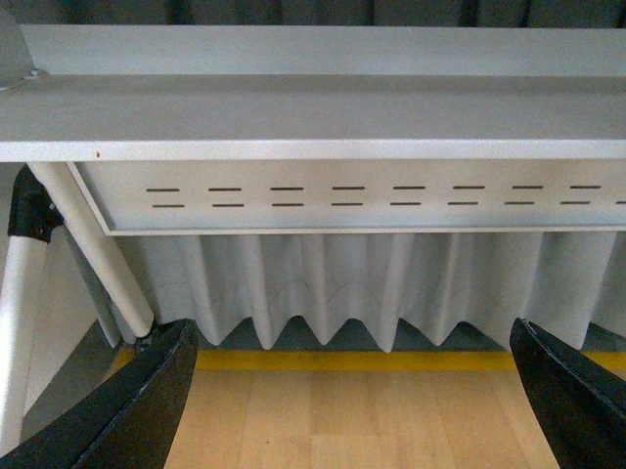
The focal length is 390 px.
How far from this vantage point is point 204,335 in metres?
0.777

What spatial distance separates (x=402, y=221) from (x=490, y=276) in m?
0.272

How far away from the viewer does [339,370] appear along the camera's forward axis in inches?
30.02

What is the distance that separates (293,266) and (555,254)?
1.629 feet

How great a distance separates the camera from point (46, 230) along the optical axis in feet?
1.818

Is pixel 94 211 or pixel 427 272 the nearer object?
pixel 94 211

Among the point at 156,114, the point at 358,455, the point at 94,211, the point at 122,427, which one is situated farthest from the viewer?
the point at 358,455

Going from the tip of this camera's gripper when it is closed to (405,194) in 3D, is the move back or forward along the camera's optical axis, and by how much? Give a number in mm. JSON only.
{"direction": "forward", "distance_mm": 466}

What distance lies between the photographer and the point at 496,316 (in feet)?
2.433

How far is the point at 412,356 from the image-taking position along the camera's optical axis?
2.591ft

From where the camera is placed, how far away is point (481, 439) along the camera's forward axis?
25.98 inches

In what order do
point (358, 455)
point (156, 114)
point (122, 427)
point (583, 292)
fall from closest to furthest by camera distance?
point (122, 427) < point (156, 114) < point (358, 455) < point (583, 292)

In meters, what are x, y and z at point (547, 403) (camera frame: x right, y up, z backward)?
(0.051, -0.036, -0.085)

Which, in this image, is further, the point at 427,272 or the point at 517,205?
the point at 427,272

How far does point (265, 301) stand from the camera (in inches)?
29.02

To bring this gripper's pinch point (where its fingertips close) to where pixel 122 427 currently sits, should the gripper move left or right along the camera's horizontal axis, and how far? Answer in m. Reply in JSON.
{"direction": "left", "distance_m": 0.042}

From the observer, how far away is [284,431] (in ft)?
2.217

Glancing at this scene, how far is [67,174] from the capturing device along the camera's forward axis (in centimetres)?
50.4

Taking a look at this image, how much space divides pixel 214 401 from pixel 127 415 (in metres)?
0.718

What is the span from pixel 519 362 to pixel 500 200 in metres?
0.549

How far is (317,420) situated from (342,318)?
20.5cm

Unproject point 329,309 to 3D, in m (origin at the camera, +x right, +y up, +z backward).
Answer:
(0.033, -0.138, -0.782)

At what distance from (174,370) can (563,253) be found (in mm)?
809

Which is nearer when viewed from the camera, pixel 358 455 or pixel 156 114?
pixel 156 114

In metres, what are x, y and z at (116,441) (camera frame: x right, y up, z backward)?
(-0.034, -0.035, -0.067)

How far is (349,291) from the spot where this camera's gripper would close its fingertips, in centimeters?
66.8

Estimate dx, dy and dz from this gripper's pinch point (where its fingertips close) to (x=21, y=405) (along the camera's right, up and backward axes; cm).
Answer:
(-37.3, -18.5, -38.2)
